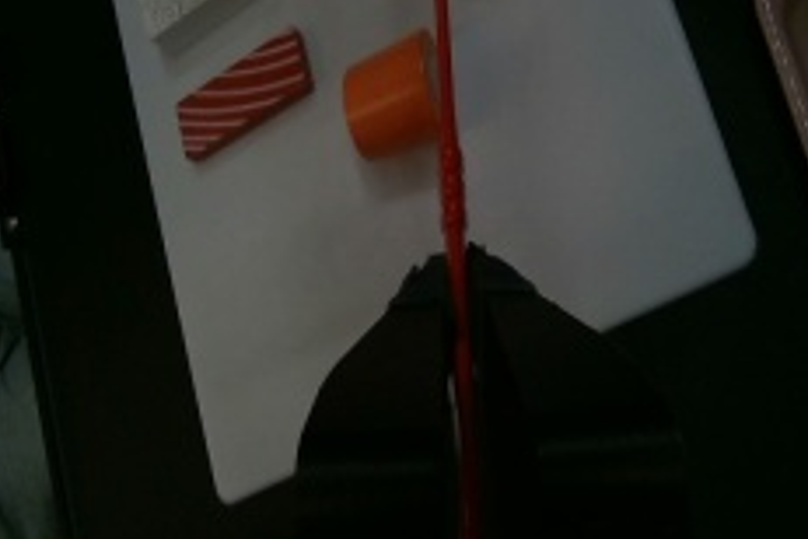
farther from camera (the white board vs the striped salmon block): The striped salmon block
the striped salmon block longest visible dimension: 2.9 inches
